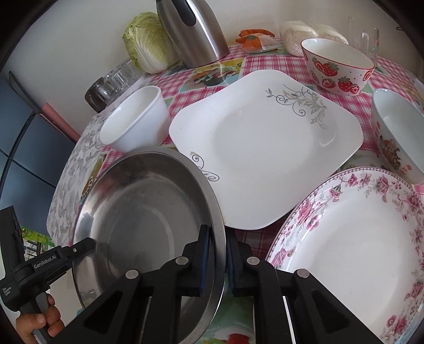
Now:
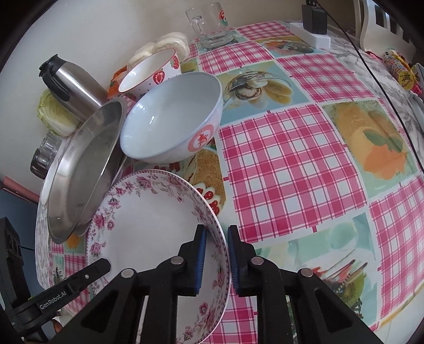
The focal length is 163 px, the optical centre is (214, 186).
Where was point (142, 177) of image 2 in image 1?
[385, 179]
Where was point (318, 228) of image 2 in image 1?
out of view
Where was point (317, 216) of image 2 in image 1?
out of view
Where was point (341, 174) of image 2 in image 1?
out of view
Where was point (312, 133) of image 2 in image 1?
out of view
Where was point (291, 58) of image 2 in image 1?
out of view
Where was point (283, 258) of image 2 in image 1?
out of view
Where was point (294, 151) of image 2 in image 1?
out of view
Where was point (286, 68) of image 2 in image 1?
out of view
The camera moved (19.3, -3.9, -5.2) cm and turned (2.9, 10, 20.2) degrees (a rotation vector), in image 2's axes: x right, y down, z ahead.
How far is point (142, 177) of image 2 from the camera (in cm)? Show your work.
Match in image 1: (385, 179)
Lens distortion: too large to triangulate
Depth by eye ≈ 15.4 cm
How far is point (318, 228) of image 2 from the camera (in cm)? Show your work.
Match in image 1: out of view, so can't triangulate
Depth by eye ≈ 11.1 cm
